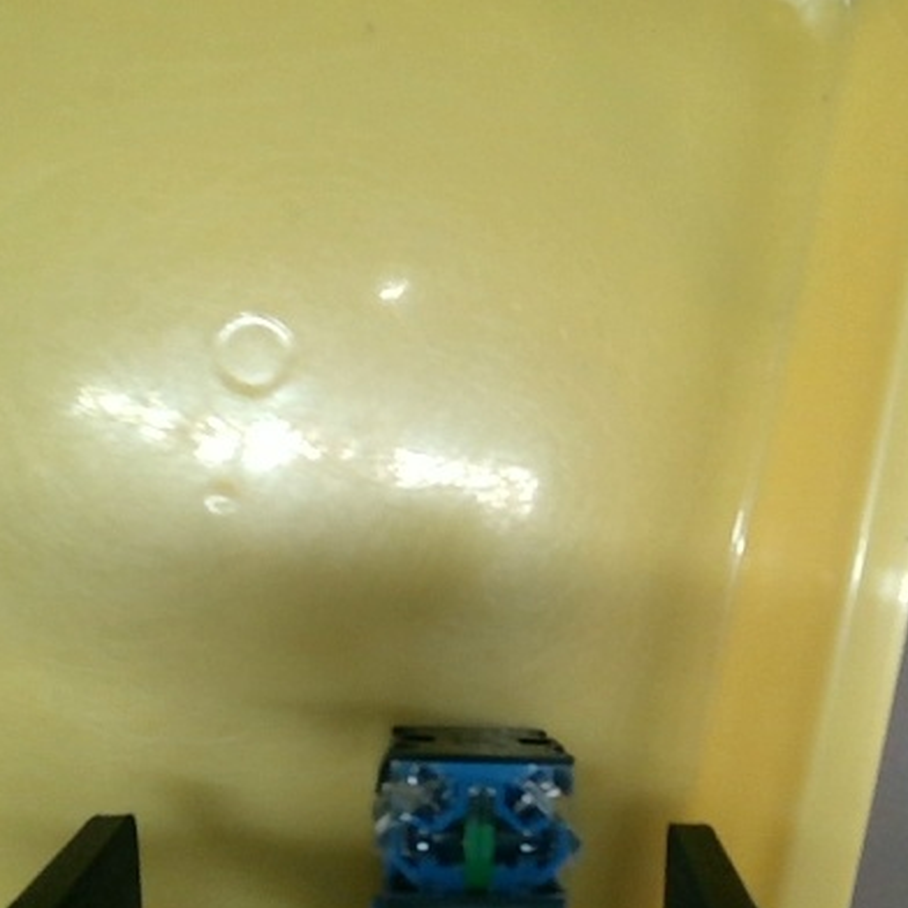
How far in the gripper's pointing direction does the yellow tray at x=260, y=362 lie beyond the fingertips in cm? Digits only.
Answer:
2.9
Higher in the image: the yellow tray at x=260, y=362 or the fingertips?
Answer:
the yellow tray at x=260, y=362
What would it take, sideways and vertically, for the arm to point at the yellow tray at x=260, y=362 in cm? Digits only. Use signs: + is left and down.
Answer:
(3.1, -8.9)
